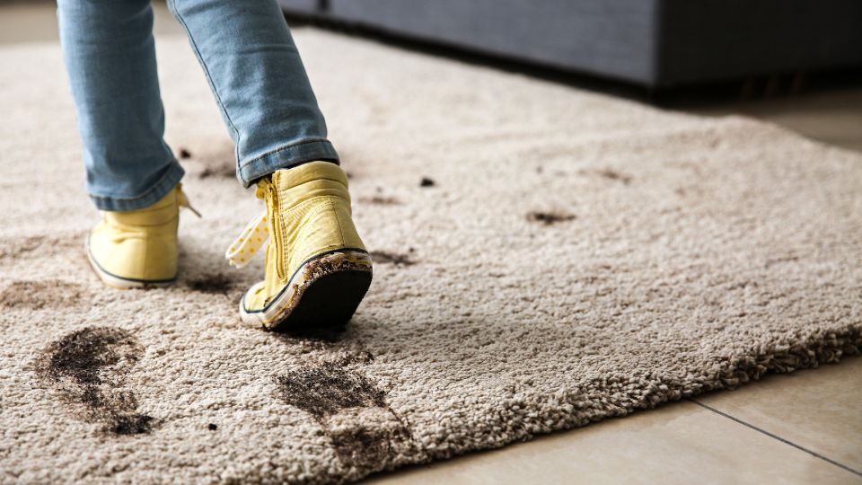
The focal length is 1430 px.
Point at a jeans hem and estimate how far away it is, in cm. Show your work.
Pixel: (285, 159)
Edges: (236, 173), (333, 146)
Apparent size = √((333 − 236)² + (173 − 146)²) = 101 px
Actual size ≈ 8.3 cm
Distance = focal length × actual size ÷ apparent size = 1430 × 8.3 ÷ 101 = 117.5 cm
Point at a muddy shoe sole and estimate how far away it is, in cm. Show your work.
Pixel: (316, 294)
Edges: (246, 322), (371, 268)
Apparent size = √((371 − 246)² + (322 − 268)²) = 136 px
Actual size ≈ 11.3 cm
Distance = focal length × actual size ÷ apparent size = 1430 × 11.3 ÷ 136 = 118.8 cm
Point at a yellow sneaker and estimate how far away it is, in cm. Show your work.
Pixel: (304, 251)
Edges: (299, 327), (310, 163)
Apparent size = √((310 − 299)² + (327 − 163)²) = 164 px
Actual size ≈ 13.5 cm
Distance = focal length × actual size ÷ apparent size = 1430 × 13.5 ÷ 164 = 117.7 cm
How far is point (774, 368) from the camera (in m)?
1.20
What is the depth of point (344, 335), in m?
1.24
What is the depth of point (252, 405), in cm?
111.4
